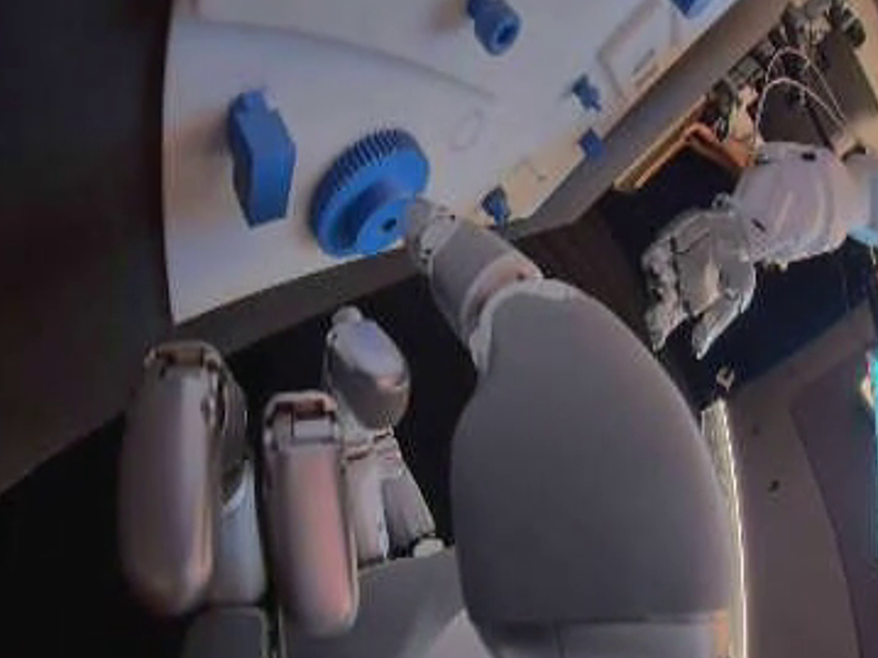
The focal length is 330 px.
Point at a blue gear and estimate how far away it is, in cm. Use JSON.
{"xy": [365, 187], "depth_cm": 12.7}
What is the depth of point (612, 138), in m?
0.35
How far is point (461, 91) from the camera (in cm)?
13.4
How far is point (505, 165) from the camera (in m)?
0.23
